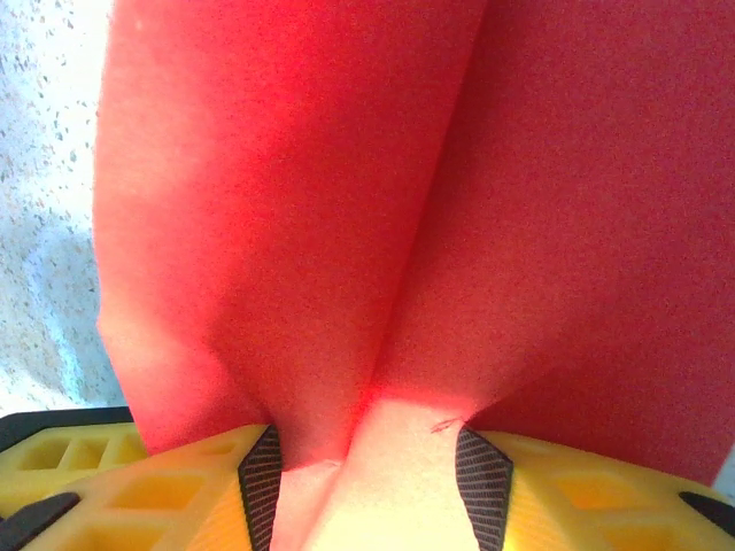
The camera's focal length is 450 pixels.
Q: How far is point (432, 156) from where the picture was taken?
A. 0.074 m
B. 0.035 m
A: A
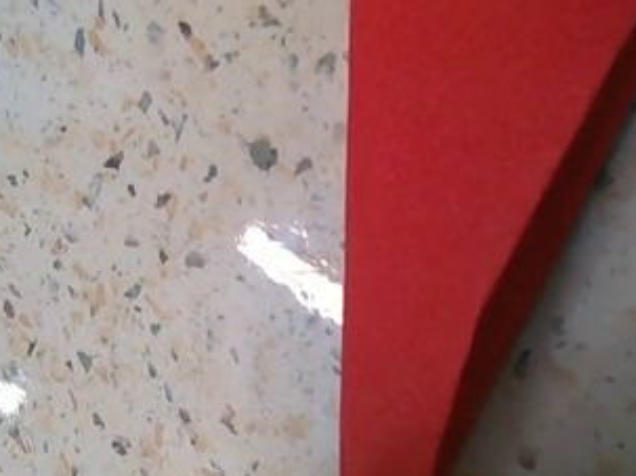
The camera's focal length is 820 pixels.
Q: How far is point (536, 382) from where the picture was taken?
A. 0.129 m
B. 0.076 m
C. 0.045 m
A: B
